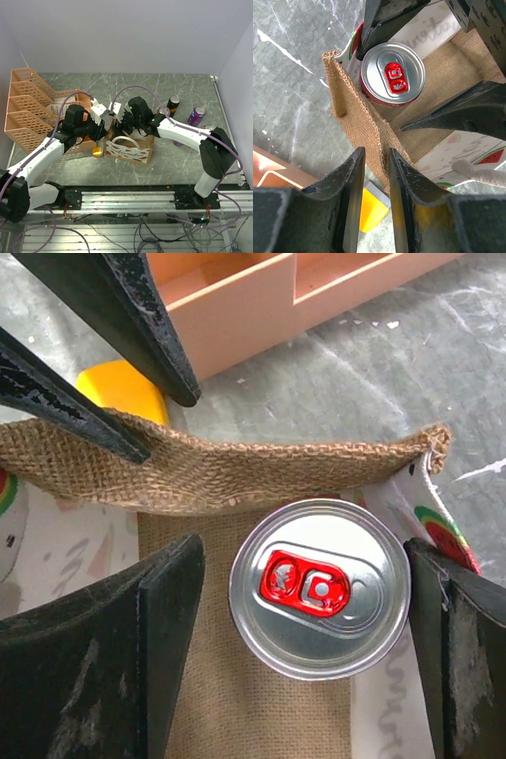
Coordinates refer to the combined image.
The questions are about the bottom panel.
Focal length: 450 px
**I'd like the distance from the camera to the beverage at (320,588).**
That's 4.9in.

